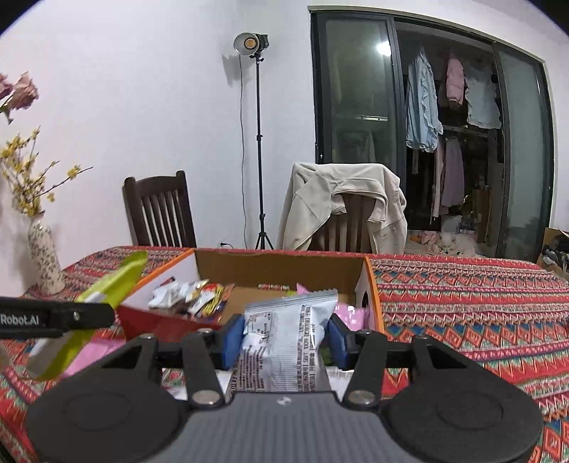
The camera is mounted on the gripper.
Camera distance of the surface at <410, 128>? 209 centimetres
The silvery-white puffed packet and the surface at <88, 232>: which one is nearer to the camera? the silvery-white puffed packet
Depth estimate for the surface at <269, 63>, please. 153 centimetres
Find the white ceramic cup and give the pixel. I can't find the white ceramic cup in this picture.
